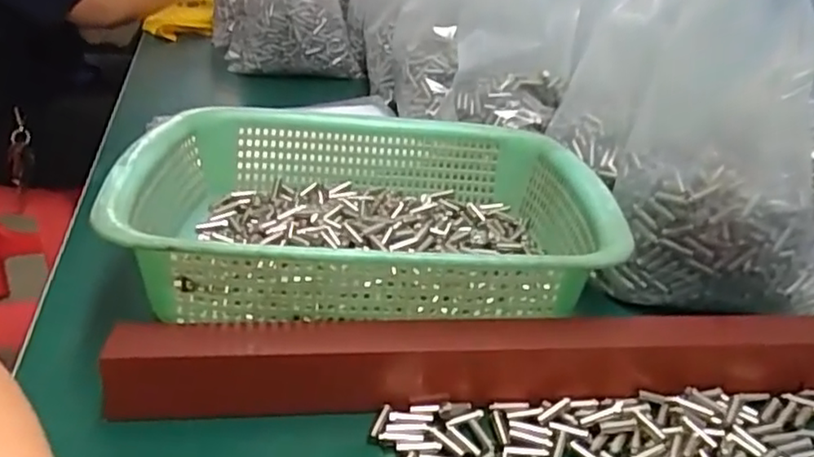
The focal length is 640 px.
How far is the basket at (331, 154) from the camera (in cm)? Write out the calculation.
Edge pixels: (89, 215), (621, 212)
True size ≈ 35.9 cm
Size in pixels = √((621 - 89)² + (215 - 212)²) = 532 px
Distance from the camera = focal length · true size / size in pixels = 640 · 35.9 / 532 = 43.2 cm
